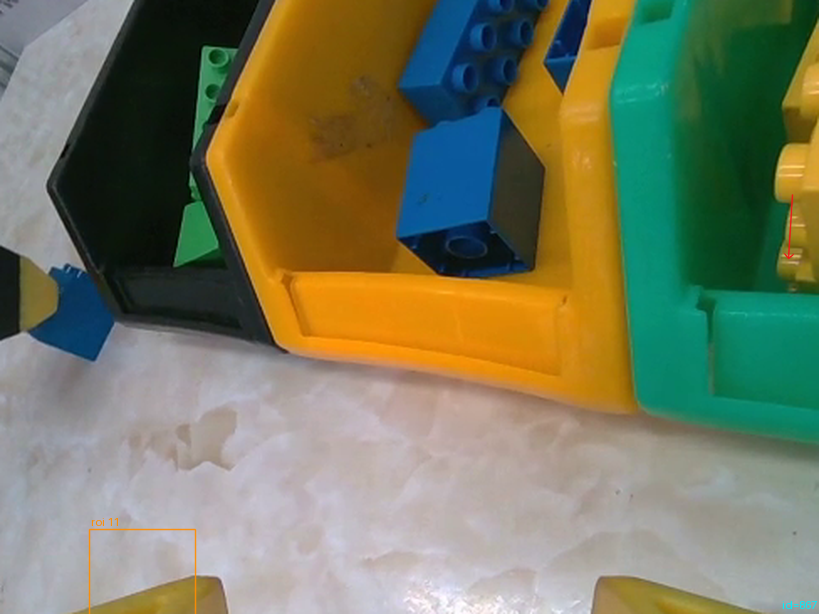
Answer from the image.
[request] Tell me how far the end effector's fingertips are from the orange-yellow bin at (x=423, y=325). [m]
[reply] 0.093 meters
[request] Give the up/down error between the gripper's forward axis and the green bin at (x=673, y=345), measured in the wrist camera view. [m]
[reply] up by 0.020 meters
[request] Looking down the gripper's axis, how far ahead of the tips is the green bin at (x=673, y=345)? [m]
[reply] 0.046 meters
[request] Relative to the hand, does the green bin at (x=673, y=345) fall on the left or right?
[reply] right
